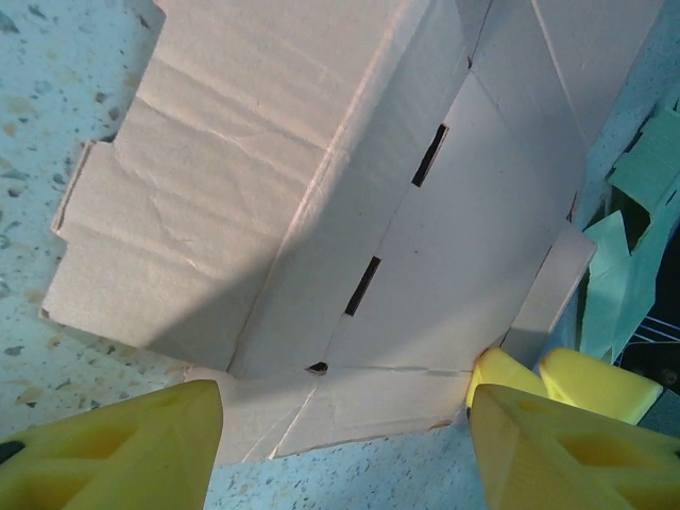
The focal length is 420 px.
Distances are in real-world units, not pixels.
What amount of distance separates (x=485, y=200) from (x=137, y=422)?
0.466ft

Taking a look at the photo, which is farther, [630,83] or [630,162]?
[630,162]

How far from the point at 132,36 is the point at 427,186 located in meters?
0.09

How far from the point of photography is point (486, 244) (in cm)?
18.1

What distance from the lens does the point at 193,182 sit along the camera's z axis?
0.292 feet

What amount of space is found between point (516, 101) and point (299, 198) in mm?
105

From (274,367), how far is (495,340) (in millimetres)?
156

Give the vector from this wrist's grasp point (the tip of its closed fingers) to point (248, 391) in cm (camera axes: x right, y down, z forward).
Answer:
(-2.8, 0.6, 2.8)

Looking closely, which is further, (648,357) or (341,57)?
(648,357)

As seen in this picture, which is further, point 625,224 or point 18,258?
point 625,224

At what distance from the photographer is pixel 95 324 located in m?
0.09

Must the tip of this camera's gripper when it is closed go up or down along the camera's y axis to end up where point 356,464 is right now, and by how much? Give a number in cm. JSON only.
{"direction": "down", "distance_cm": 5.9}

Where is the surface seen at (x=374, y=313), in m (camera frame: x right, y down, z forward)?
(0.012, 0.021, 0.149)

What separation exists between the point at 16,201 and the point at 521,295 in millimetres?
231

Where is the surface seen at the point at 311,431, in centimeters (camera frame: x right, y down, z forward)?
(-1.0, 6.5, 15.0)

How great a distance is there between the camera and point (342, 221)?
0.386 feet

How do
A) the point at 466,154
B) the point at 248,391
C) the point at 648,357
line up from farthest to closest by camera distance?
the point at 648,357 → the point at 466,154 → the point at 248,391

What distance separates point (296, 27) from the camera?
9.1 centimetres

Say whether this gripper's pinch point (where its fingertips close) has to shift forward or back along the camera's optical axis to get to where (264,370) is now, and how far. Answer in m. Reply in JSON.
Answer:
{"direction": "forward", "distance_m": 0.027}

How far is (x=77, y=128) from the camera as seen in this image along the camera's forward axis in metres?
0.07

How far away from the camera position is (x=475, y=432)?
91 millimetres

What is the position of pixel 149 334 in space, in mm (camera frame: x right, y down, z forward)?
(-43, 18, 93)

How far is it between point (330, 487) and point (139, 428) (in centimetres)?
12.8

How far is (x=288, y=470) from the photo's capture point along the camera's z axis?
148 mm

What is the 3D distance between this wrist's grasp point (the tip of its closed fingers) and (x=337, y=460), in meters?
0.09

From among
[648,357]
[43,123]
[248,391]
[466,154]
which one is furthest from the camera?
[648,357]

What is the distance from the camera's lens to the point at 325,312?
0.13 m
